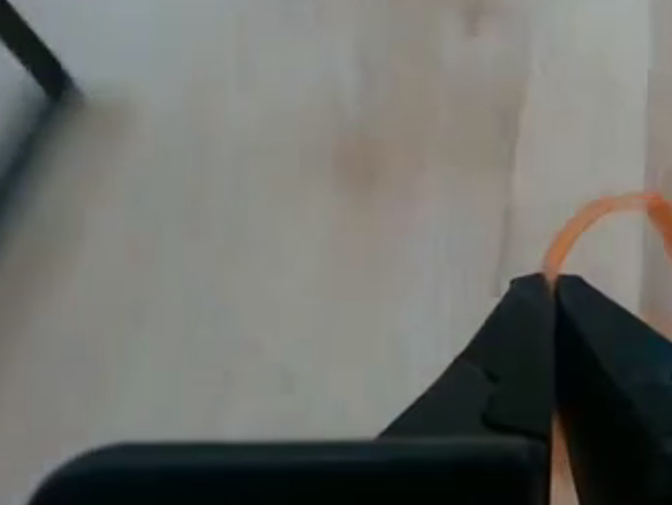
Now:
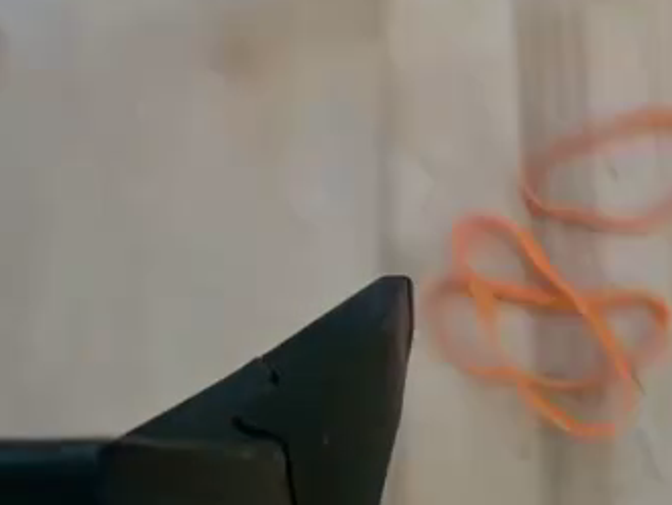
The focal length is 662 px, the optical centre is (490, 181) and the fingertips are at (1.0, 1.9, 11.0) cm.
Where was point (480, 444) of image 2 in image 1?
out of view
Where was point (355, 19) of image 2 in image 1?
[481, 149]
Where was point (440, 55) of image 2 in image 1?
[564, 199]
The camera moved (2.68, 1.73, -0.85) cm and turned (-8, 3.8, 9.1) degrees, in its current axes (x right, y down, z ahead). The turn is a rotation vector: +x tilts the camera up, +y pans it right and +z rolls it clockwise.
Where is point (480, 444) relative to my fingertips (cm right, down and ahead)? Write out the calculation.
In image 1: out of view, so can't triangulate
Estimated depth ≈ 19.1 cm
Right of the camera = (x - centre x) · depth / focal length = (480 - 490) · 19.1 / 662 = -0.3 cm
Down from the camera = (y - centre y) · depth / focal length = (444 - 181) · 19.1 / 662 = 7.6 cm
From the fingertips = (right, down, depth) - fingertips = (-0.3, 7.6, 19.1) - (1.0, 1.9, 11.0) = (-1.3, 5.7, 8.1) cm
Between the fingers? no
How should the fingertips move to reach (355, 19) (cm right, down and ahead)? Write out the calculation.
In image 1: (481, 149)
Lens distortion: small
With the camera's turn undone = (481, 149) rotated by (8, -3.8, -9.1) degrees = (424, 61)
Parallax in x = 424 - 355 = 69 px
Pixels from centre = 424 - 490 = -66 px
Depth = (focal length · move right - pixels from centre · move ahead) / parallax = (662 · 2.68 - (-66) · (-0.85)) / 69 = (1774.16 - 56.1) / 69 = 1718.06 / 69 = 24.9 cm
Right of the camera = (x - centre x) · depth / focal length = (355 - 490) · 24.9 / 662 = -5.1 cm
Down from the camera = (y - centre y) · depth / focal length = (19 - 181) · 24.9 / 662 = -6.1 cm
From the fingertips = (right, down, depth) - fingertips = (-5.1, -6.1, 24.9) - (1.0, 1.9, 11.0) = (-6.1, -8.0, 13.9) cm
Between the fingers? no
